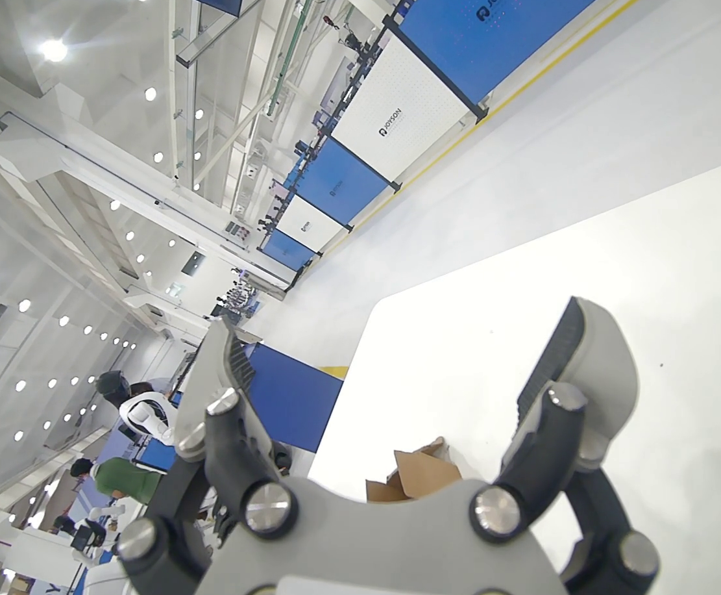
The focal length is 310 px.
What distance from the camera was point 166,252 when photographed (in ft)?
18.849

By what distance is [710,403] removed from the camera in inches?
10.04

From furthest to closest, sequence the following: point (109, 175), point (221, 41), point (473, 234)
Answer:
point (221, 41) → point (109, 175) → point (473, 234)

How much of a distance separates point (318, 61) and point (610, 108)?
14.565ft

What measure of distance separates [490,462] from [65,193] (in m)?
5.747

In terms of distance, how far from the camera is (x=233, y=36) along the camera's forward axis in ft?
15.051

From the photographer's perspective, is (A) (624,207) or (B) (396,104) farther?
(B) (396,104)

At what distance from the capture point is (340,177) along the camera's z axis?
14.262ft

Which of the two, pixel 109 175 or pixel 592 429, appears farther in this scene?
pixel 109 175

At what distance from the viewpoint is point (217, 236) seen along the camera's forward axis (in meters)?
4.700

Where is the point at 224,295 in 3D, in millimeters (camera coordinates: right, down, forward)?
(-2577, -56, 6122)

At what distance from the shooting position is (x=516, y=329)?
495 millimetres

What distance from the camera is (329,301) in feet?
13.423

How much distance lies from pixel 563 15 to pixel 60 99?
465.8 centimetres

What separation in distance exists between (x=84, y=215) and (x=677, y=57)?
255.96 inches

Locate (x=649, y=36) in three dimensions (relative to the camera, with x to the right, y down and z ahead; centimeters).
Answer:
(157.7, -143.3, 149.4)

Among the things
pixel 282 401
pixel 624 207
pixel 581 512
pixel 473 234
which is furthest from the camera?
pixel 473 234

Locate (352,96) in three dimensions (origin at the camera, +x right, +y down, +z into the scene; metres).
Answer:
(-0.060, -2.094, 3.218)

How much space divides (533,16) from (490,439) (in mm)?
3005

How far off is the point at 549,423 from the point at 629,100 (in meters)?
2.129

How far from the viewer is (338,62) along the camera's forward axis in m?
4.528

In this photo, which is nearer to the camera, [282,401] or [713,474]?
[713,474]

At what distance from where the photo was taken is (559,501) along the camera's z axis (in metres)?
0.319
